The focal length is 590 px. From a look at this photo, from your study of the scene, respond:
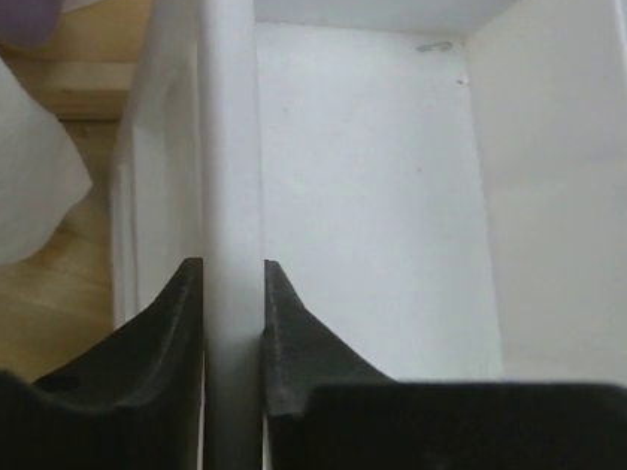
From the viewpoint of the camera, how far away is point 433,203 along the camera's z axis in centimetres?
23.2

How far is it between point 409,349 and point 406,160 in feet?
0.24

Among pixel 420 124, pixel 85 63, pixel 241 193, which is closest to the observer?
pixel 241 193

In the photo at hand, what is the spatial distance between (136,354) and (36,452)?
0.05 meters

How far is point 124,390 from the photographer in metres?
0.07

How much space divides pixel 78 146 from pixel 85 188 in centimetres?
12.6

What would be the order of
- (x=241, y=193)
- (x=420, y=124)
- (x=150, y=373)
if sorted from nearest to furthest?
1. (x=150, y=373)
2. (x=241, y=193)
3. (x=420, y=124)

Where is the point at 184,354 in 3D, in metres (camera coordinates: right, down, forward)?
(-0.020, 0.019, 0.091)

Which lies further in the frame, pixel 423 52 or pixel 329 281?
pixel 423 52

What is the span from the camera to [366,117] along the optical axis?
0.744 ft

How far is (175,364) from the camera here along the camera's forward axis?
0.08m

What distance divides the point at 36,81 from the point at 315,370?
0.26 metres

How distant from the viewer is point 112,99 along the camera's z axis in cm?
30.8

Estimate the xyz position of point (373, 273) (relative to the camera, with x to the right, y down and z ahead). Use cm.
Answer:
(2.2, 1.4, 21.9)

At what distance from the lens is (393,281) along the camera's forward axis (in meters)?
0.22

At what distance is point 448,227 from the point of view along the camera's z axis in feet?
0.77

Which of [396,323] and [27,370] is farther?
[27,370]

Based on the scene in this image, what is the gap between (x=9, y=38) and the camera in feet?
0.70

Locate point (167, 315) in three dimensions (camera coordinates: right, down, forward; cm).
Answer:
(-2.6, 1.5, 10.5)

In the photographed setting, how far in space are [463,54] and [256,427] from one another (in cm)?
19.1

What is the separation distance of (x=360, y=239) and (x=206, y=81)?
0.364 ft

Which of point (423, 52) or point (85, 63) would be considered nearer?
point (423, 52)

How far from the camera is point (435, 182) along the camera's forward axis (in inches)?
9.20
